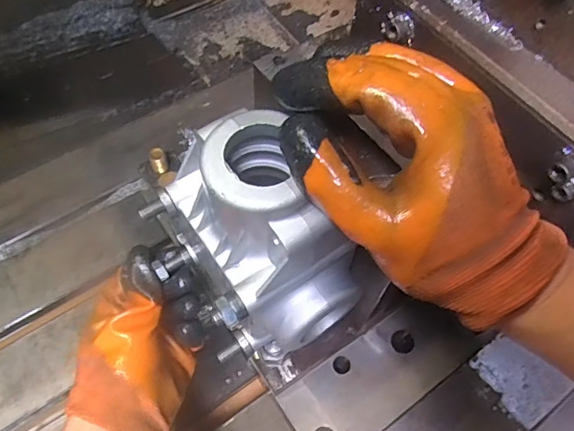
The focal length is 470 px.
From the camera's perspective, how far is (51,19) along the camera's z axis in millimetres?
1298

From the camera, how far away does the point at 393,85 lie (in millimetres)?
197

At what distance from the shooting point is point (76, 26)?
4.293ft

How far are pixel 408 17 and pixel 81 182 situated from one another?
43.9 centimetres

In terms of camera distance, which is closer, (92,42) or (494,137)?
(494,137)

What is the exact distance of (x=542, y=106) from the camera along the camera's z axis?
1.145ft

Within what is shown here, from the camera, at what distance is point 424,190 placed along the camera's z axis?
0.646 feet

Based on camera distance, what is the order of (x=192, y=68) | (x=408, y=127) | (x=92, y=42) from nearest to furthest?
1. (x=408, y=127)
2. (x=92, y=42)
3. (x=192, y=68)

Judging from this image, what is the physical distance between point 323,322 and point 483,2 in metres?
0.292

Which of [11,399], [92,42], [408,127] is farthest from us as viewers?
[92,42]

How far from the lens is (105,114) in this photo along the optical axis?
3.657ft

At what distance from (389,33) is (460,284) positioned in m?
0.284

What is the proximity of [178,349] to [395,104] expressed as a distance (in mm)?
266

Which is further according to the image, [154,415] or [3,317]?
[3,317]

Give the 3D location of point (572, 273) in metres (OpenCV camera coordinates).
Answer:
(0.129, 0.026, 0.213)

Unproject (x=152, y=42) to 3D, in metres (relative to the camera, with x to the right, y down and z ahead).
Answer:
(-0.378, -0.486, 1.323)

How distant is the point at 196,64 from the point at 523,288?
4.781ft

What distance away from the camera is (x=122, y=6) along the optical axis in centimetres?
134.5

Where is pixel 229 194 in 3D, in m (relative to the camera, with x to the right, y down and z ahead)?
(-0.027, -0.010, 0.225)

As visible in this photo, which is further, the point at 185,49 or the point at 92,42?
the point at 185,49

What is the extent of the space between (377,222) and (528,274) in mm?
70

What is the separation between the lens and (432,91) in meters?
0.200

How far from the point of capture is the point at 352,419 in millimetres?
374
